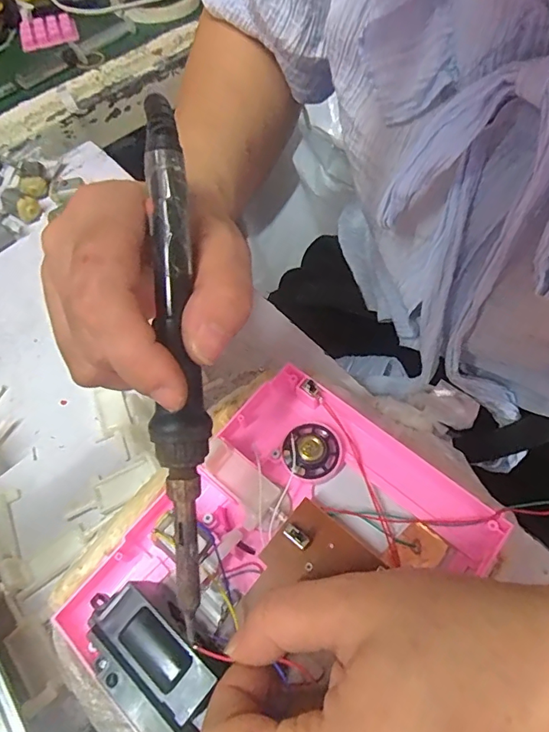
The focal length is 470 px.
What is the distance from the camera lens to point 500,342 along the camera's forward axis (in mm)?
264

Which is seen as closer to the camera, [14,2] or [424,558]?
[424,558]

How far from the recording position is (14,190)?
0.37m

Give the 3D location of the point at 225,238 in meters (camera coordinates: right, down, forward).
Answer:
(-0.019, -0.049, 0.182)

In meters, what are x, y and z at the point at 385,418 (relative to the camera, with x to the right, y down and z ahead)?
(0.057, 0.027, 0.243)

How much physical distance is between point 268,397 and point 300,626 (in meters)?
0.12

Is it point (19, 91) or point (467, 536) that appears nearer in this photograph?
point (467, 536)

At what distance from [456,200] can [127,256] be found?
0.512 ft

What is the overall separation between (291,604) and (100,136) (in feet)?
1.49

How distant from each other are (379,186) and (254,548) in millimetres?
205

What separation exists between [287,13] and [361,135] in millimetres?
89

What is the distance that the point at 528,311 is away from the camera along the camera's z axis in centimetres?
23.2

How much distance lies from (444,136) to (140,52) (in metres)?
0.41

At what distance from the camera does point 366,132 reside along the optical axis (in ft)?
0.82

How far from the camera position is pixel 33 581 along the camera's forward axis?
247 mm

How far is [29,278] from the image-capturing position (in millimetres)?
352

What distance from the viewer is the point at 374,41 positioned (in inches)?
8.47

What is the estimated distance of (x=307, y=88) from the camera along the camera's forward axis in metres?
0.32

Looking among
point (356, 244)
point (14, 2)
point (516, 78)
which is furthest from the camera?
point (14, 2)

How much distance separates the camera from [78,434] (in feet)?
0.95

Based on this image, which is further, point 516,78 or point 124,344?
point 516,78

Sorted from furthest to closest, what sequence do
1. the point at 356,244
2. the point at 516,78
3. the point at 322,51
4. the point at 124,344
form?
1. the point at 356,244
2. the point at 322,51
3. the point at 516,78
4. the point at 124,344

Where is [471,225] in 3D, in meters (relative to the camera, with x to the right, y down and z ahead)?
(0.096, -0.068, 0.228)
